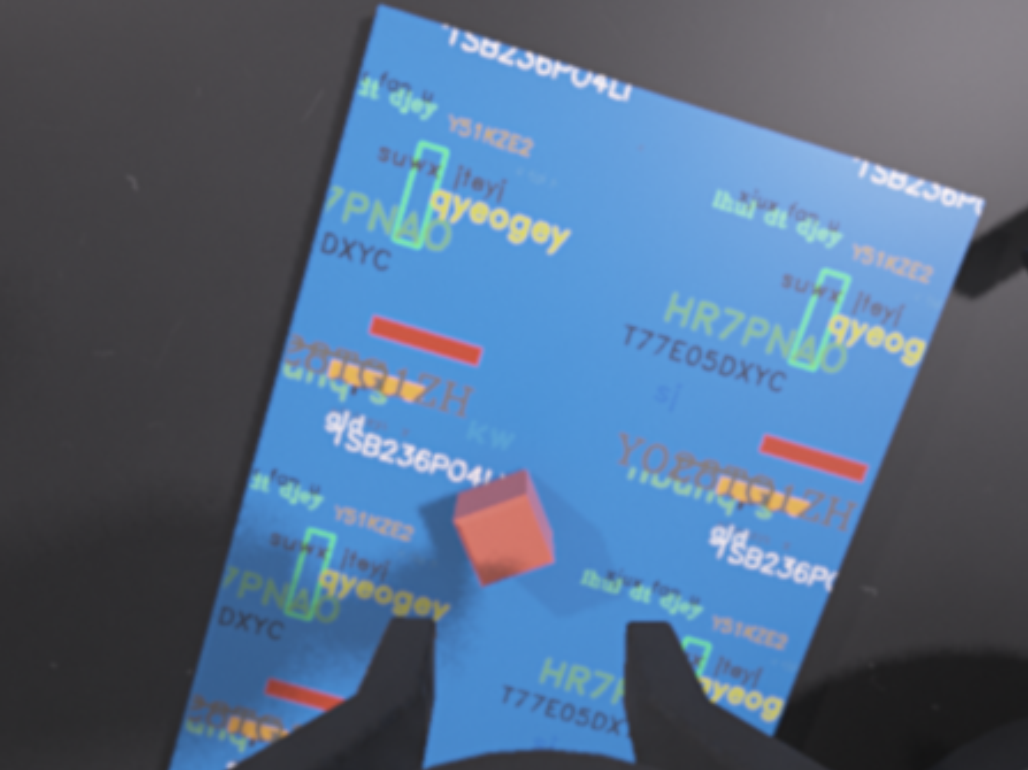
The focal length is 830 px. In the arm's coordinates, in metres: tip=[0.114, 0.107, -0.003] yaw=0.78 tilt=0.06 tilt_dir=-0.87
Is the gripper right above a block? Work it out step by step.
Block: at (504, 529)
Going straight down, the gripper lands at: (529, 550)
Gap right in the picture: about -0.007 m
Gap up in the picture: about 0.006 m
Picture right, in the arm's axes = (cos(yaw), sin(yaw)) = (cos(0.78), sin(0.78)) = (0.711, 0.703)
Picture up, in the arm's axes = (-sin(yaw), cos(yaw)) = (-0.703, 0.711)
Move = gap right * picture right + gap up * picture up = -0.007 * (0.711, 0.703) + 0.006 * (-0.703, 0.711) = (-0.009, -0.001) m
Goal = tip + move = (0.114, 0.107) + (-0.009, -0.001) = (0.105, 0.106) m
Length of the move = sqrt((-0.009)^2 + (-0.001)^2) = 0.009 m
Lined up (within 0.02 m)? 0.009 < 0.02, so yes
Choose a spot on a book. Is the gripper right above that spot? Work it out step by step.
Book: at (587, 359)
Going straight down, the gripper lands at: (529, 550)
Gap right in the picture: about 0.015 m
Gap up in the picture: about 0.046 m
Picture right, in the arm's axes = (cos(yaw), sin(yaw)) = (cos(0.78), sin(0.78)) = (0.711, 0.703)
Picture up, in the arm's axes = (-sin(yaw), cos(yaw)) = (-0.703, 0.711)
Move = gap right * picture right + gap up * picture up = 0.015 * (0.711, 0.703) + 0.046 * (-0.703, 0.711) = (-0.022, 0.043) m
Goal = tip + move = (0.114, 0.107) + (-0.022, 0.043) = (0.092, 0.150) m
Length of the move = sqrt((-0.022)^2 + 0.043^2) = 0.048 m
Lined up (within 0.02 m)? 0.048 >= 0.02, so no
